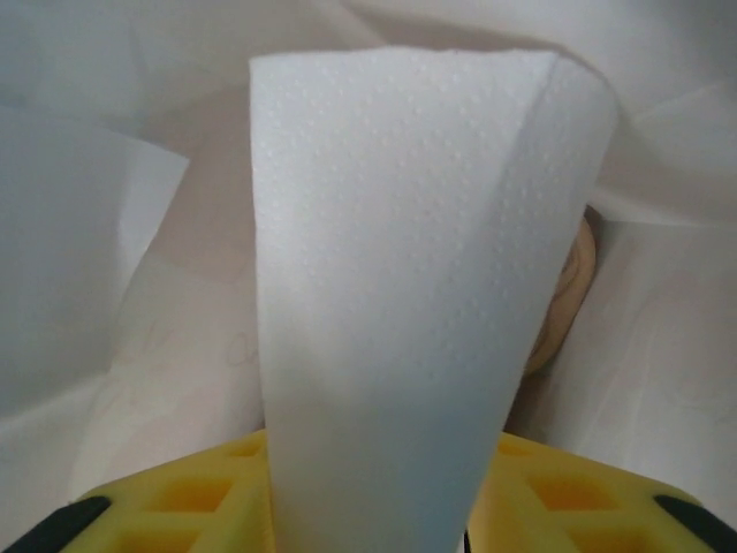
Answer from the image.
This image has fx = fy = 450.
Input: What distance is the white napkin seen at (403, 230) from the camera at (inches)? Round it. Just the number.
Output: 2
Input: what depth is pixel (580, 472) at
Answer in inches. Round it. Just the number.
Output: 3
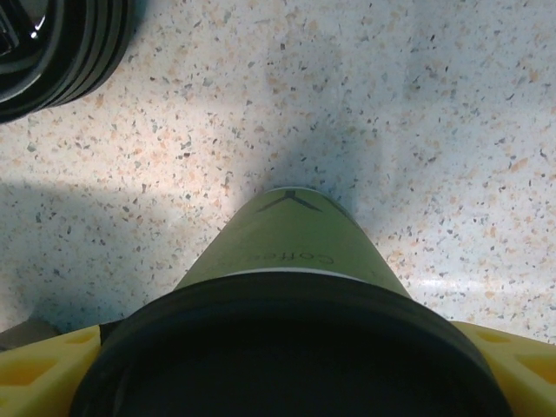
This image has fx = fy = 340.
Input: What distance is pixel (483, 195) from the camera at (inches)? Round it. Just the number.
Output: 6
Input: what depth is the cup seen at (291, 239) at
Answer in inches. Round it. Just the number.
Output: 3
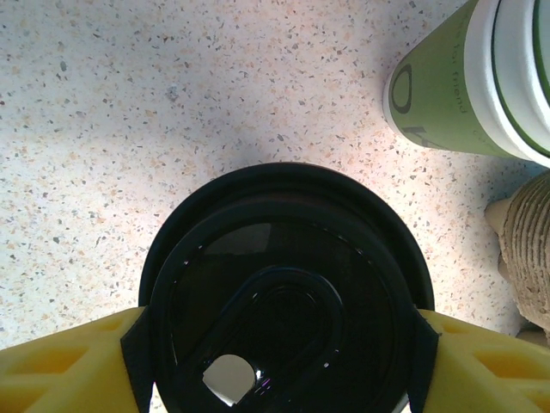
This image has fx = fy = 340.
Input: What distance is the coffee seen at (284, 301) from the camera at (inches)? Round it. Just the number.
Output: 3
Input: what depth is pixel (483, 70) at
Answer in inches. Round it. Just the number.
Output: 5
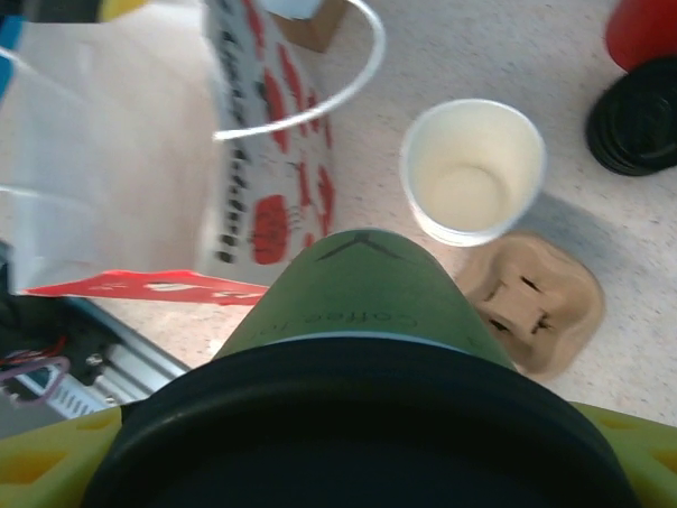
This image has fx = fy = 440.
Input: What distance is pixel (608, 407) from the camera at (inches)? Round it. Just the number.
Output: 15
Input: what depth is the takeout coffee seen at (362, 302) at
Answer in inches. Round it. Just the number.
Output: 3
